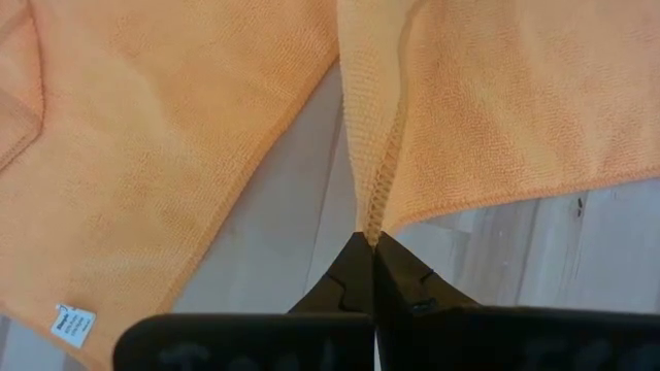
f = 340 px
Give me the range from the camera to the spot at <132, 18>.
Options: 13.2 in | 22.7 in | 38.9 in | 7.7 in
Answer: 7.7 in
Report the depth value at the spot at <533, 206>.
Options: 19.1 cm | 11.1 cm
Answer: 19.1 cm
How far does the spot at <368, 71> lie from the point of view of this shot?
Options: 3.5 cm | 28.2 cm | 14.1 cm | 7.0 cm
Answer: 14.1 cm
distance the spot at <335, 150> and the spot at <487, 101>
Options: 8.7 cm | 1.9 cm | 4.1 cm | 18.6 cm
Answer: 8.7 cm
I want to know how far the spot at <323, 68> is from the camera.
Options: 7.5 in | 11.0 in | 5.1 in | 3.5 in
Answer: 7.5 in
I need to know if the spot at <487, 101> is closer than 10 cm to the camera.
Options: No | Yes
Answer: No
